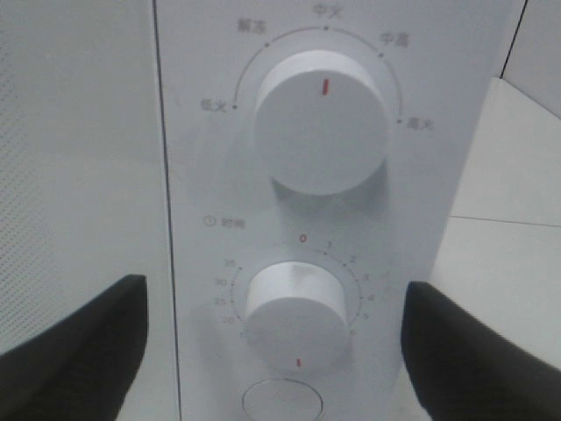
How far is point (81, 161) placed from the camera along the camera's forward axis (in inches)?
5.53

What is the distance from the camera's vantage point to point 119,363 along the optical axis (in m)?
0.098

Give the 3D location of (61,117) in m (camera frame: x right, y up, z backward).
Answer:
(-0.066, 0.023, -0.133)

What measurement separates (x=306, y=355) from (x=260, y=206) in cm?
5.6

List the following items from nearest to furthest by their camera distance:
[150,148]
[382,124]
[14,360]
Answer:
[14,360], [382,124], [150,148]

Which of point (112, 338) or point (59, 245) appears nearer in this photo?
point (112, 338)

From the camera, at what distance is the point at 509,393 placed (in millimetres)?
75

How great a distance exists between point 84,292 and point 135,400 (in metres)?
0.063

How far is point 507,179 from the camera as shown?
0.524 m

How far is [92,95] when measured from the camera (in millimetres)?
130

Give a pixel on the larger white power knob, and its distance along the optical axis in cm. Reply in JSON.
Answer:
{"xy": [323, 122], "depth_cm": 11.4}

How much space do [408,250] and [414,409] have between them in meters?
0.145

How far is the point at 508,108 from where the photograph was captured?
0.773 metres

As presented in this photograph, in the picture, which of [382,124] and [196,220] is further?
[196,220]

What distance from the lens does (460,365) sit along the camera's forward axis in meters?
0.093

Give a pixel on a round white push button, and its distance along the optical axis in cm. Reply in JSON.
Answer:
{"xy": [282, 402], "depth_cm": 19.3}

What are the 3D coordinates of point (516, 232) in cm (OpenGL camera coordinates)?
(22.6, -3.6, -42.4)

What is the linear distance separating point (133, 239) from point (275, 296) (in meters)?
0.054

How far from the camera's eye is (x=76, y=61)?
4.91 inches
